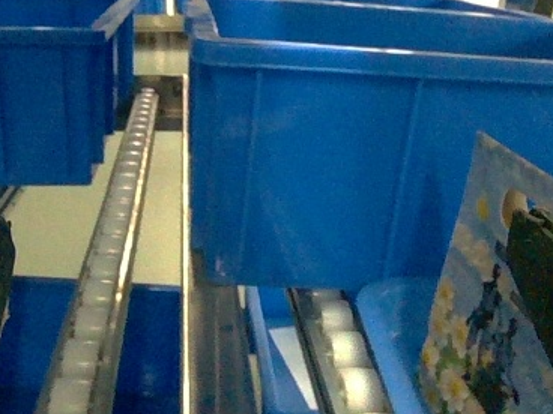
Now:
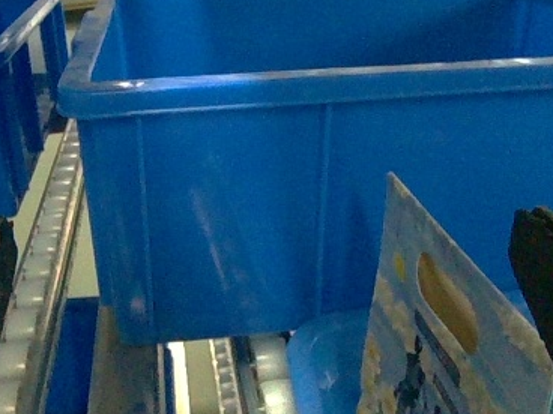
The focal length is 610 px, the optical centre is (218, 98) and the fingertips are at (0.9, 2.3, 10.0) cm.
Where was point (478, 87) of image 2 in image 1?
[552, 80]
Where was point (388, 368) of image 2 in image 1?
[461, 301]
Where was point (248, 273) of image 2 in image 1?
[330, 229]
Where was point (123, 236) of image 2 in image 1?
[228, 185]
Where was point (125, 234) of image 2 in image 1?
[229, 183]
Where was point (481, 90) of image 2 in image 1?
out of view
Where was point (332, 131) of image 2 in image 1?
[420, 105]
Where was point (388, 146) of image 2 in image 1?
[466, 125]
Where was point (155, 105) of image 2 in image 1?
[274, 62]
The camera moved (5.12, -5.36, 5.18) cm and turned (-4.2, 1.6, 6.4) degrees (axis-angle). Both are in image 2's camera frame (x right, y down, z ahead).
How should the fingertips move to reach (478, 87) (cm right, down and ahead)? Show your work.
In image 1: (552, 80)
Lens distortion: small
Corrected for the turn = (552, 80) rotated by (4.2, -1.6, -6.4) degrees = (526, 0)
Parallax in y = 0 − 87 = -87 px
Pixels from centre = 0 − 98 = -98 px
Depth = (focal length × move down − pixels from centre × move ahead) ÷ parallax = (610 × (-5.36) − (-98) × 5.18) ÷ (-87) = (-3269.6 − (-507.64)) ÷ (-87) = -2761.96 ÷ (-87) = 31.7 cm
Right of the camera = (x − centre x) × depth ÷ focal length = (478 − 218) × 31.7 ÷ 610 = 13.5 cm
Down from the camera = (y − centre y) × depth ÷ focal length = (87 − 98) × 31.7 ÷ 610 = -0.6 cm
From the fingertips = (right, down, depth) − fingertips = (13.5, -0.6, 31.7) − (0.9, 2.3, 10.0) = (12.6, -2.9, 21.7) cm
Between the fingers? no
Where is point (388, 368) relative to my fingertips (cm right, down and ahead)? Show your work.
In image 1: (461, 301)
Lens distortion: small
Corrected for the turn = (461, 301) rotated by (4.2, -1.6, -6.4) degrees = (455, 224)
Parallax in y = 224 − 368 = -144 px
Pixels from centre = 224 − 98 = 126 px
Depth = (focal length × move down − pixels from centre × move ahead) ÷ parallax = (610 × (-5.36) − 126 × 5.18) ÷ (-144) = (-3269.6 − 652.68) ÷ (-144) = -3922.28 ÷ (-144) = 27.2 cm
Right of the camera ≈ 7.6 cm
Down from the camera ≈ 12.2 cm
From the fingertips = (right, down, depth) − fingertips = (7.6, 12.2, 27.2) − (0.9, 2.3, 10.0) = (6.7, 9.9, 17.2) cm
Between the fingers? no
